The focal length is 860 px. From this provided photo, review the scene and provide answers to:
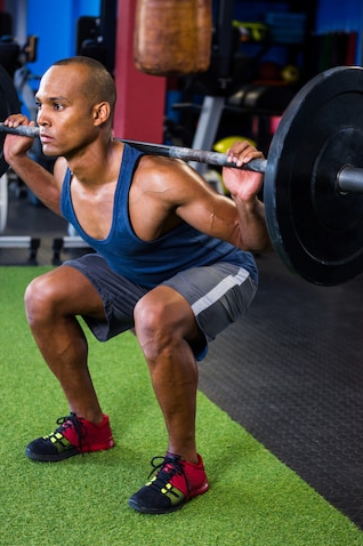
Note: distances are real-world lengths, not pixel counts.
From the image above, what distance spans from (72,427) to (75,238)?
2.98 m

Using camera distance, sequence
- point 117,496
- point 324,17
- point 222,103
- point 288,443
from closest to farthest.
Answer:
point 117,496 → point 288,443 → point 222,103 → point 324,17

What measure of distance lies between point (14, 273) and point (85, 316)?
236cm

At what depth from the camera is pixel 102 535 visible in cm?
193

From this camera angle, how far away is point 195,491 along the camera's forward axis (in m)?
2.16

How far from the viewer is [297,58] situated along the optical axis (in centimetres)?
1396

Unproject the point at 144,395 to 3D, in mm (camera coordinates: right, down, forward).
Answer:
(-124, 409, 2849)

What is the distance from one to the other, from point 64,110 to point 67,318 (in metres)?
0.56

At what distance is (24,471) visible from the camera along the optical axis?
2235mm

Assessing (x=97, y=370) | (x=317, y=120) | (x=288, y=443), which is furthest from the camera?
(x=97, y=370)

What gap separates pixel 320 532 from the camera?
78.7 inches

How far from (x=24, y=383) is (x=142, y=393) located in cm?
41

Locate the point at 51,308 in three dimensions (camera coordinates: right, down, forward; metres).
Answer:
(-0.34, 0.09, 2.23)

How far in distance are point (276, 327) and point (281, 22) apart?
10.3m

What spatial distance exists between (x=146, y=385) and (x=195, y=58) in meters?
1.11

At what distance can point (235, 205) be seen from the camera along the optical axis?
194 centimetres

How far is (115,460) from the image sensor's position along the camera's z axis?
234cm

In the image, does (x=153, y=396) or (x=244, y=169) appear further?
(x=153, y=396)

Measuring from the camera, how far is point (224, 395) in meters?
2.95

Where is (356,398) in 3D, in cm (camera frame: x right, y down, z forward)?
(61, 44, 300)

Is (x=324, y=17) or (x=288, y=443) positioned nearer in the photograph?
(x=288, y=443)

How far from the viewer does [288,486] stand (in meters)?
2.24

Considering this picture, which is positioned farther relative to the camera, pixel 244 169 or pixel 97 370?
pixel 97 370
